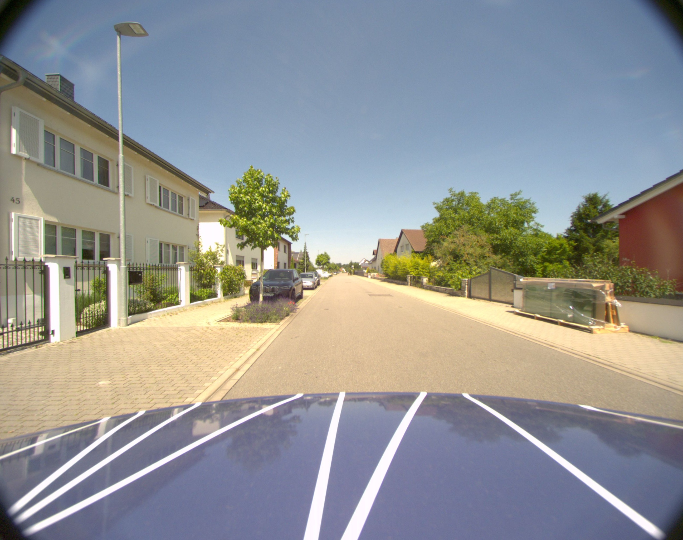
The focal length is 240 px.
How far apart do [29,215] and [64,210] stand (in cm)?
99

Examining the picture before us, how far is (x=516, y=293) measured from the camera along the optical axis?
29.2ft

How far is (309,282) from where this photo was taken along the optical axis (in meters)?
19.6

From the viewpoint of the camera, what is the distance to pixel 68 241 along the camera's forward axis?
816cm

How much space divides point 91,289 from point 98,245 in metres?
2.54

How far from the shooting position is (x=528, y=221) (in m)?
22.8

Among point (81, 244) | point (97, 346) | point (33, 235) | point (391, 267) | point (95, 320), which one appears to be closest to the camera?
point (97, 346)

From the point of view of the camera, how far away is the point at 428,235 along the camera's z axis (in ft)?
96.5

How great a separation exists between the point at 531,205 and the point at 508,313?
19.3 m

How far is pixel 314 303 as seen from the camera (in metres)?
12.6

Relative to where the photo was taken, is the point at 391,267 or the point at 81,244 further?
the point at 391,267

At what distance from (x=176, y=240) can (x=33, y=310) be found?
6.85m

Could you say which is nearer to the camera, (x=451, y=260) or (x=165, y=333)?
(x=165, y=333)

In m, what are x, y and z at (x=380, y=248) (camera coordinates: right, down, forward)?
(9.19, -5.77, 57.78)

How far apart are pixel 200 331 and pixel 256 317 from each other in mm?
1504

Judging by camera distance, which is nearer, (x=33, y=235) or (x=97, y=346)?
(x=97, y=346)

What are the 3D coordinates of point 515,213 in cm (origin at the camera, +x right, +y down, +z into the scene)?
(1624, -558, 2258)

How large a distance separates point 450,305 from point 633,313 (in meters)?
5.89

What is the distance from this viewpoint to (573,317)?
6.03 m

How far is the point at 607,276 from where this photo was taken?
6104mm

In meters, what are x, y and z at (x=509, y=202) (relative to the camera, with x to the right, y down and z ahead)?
(17.57, -7.39, 25.23)

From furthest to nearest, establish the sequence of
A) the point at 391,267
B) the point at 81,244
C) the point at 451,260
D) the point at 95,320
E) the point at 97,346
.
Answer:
the point at 391,267 → the point at 451,260 → the point at 81,244 → the point at 95,320 → the point at 97,346

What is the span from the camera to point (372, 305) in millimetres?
11115
